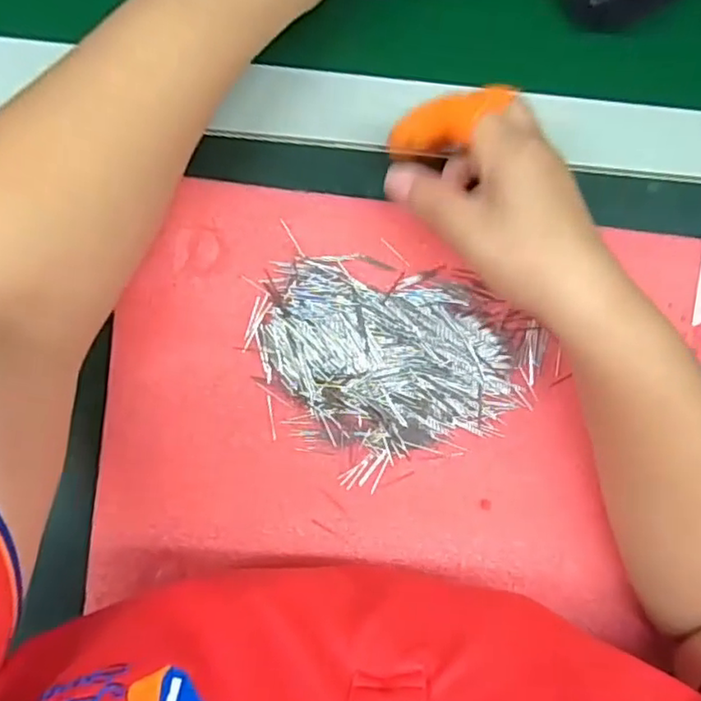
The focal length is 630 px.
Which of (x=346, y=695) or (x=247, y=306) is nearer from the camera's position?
(x=346, y=695)

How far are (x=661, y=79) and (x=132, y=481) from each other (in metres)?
0.439

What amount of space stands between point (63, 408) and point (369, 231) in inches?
7.30

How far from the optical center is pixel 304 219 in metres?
0.375

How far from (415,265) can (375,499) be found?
13.8cm

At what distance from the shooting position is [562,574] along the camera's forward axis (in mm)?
354

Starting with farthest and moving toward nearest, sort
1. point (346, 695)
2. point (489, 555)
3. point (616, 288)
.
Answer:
1. point (489, 555)
2. point (616, 288)
3. point (346, 695)

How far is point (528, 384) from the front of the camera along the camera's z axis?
0.363m

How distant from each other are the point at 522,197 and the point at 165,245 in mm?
202

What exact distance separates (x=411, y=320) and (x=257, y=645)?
0.645ft

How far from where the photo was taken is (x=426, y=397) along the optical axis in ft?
1.182

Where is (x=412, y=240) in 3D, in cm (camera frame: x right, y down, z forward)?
(3.8, -6.2, 37.3)

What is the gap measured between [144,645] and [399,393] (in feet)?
0.625

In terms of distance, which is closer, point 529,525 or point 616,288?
point 616,288

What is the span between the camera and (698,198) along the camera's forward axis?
1.240ft

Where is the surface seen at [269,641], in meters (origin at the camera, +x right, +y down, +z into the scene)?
(-0.031, 0.113, 0.236)

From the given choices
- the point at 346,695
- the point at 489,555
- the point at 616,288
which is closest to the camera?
the point at 346,695

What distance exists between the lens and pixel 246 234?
1.236ft

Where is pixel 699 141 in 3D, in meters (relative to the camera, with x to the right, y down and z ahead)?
(0.215, -0.126, 0.380)

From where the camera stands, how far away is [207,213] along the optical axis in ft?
1.249

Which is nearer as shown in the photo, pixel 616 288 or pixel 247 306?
pixel 616 288

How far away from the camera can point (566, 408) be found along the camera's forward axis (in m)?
0.361

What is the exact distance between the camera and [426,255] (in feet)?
1.222
